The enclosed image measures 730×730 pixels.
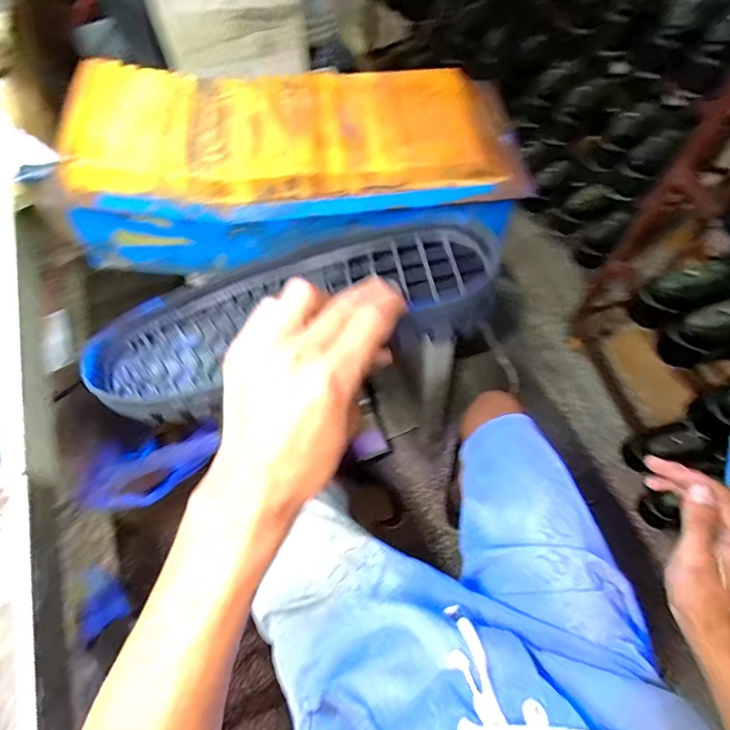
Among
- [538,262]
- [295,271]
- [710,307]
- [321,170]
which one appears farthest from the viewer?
[538,262]

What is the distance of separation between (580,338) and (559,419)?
20.6 centimetres

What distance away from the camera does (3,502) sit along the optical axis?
37.5 centimetres

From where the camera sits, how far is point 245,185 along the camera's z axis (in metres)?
0.397

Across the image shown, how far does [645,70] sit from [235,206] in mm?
900

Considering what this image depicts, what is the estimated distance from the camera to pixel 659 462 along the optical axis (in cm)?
43.0

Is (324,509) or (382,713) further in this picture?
(324,509)

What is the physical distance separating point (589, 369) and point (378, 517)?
625 mm

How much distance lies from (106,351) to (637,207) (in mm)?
1067

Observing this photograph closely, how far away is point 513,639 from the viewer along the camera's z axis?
0.428m

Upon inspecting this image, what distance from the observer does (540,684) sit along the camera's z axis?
0.402 m

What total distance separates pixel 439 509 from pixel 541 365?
0.456m

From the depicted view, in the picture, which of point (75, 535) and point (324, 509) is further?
point (75, 535)

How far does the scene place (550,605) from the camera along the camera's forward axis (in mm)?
465

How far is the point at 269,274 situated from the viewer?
0.367 meters

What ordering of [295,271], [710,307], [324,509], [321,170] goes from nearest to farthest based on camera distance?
[295,271], [321,170], [324,509], [710,307]

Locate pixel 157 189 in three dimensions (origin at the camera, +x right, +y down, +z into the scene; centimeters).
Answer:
(-17.0, -14.3, 38.5)

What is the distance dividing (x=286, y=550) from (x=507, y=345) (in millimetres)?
859

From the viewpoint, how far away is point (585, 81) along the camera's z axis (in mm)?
1016

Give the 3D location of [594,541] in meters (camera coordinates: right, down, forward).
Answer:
(0.263, 0.203, 0.540)

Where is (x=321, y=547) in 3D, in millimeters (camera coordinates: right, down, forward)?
(-50, 207, 536)

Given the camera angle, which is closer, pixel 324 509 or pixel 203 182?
pixel 203 182

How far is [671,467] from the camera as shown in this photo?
0.425m
